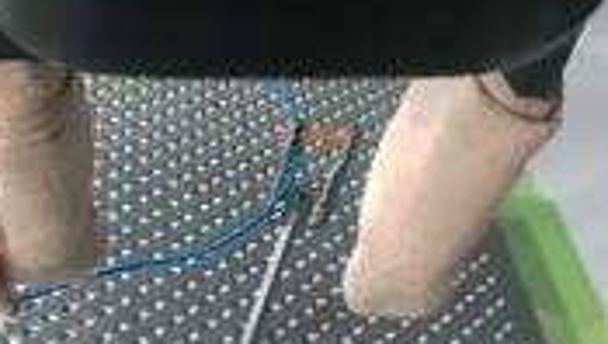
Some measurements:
1. Give me the depth of the thin post at (276,262). Don't use digits.
twenty-two inches
2. I want to know how far the spot at (213,317) is from the camera. Don't use digits.
twenty-four inches
3. distance camera the spot at (165,172)
Don't use digits.
twenty-eight inches
